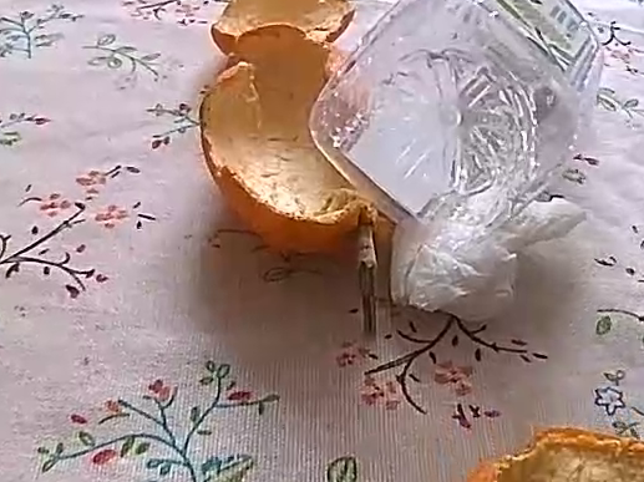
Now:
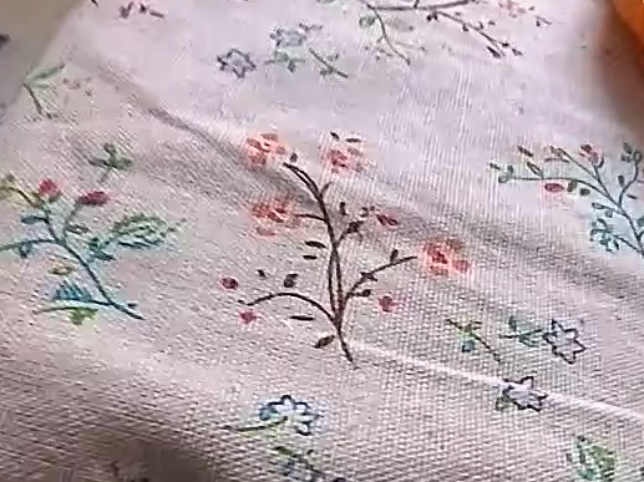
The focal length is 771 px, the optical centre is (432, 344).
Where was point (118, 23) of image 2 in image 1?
out of view
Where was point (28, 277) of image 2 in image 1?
out of view
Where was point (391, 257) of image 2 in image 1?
out of view
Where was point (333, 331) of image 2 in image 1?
out of view
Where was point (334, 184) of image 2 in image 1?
out of view
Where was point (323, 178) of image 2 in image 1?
out of view
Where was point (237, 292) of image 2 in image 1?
out of view
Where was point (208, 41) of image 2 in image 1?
out of view
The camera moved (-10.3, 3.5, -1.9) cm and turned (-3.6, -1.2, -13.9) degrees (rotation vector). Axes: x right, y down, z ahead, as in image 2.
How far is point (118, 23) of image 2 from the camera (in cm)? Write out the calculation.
Match in image 1: out of view, so can't triangulate
Depth by eye ≈ 16.6 cm
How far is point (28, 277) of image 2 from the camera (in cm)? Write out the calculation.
Match in image 1: out of view, so can't triangulate
Depth by eye ≈ 12.1 cm
